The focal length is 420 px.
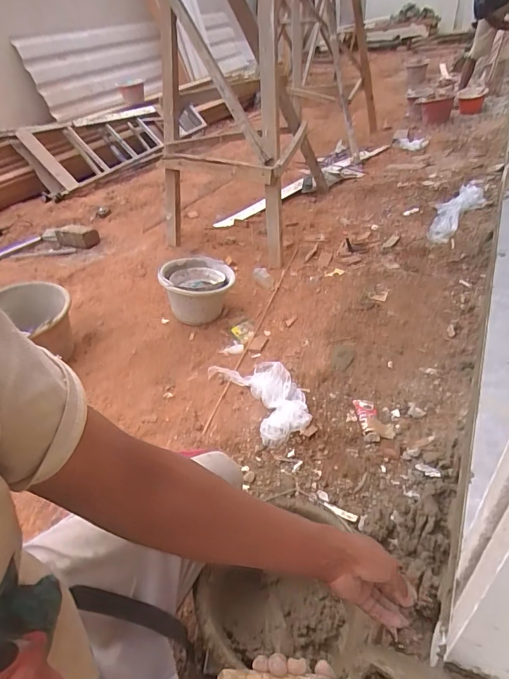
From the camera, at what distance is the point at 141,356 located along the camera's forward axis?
135.1 cm

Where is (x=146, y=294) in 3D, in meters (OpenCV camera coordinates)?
(-0.420, -0.177, 1.619)

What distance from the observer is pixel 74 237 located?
84.74 inches

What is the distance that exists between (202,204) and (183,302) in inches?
55.10

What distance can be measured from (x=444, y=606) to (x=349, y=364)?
26.06 inches

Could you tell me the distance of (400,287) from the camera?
1.571m

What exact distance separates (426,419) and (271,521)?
71.0 centimetres

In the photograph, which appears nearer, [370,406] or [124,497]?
[124,497]

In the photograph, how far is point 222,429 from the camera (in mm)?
1107

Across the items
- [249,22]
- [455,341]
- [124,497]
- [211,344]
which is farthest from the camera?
[249,22]

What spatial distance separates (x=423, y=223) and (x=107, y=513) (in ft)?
6.464

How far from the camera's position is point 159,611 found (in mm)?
518

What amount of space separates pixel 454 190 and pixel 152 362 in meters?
1.858

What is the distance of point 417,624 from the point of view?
68.0 centimetres

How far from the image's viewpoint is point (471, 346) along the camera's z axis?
4.025 feet

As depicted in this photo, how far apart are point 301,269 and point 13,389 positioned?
1538 mm

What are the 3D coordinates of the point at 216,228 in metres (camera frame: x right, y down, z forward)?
(-0.209, -0.608, 2.268)

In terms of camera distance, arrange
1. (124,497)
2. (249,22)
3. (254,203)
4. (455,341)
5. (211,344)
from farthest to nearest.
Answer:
(254,203) > (249,22) > (211,344) > (455,341) > (124,497)

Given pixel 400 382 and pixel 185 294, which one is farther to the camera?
pixel 185 294

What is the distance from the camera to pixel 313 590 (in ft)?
2.244

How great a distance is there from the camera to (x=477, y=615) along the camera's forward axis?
38.5cm

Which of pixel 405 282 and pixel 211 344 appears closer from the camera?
pixel 211 344

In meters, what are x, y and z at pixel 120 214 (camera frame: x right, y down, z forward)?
(-0.782, -0.728, 2.425)
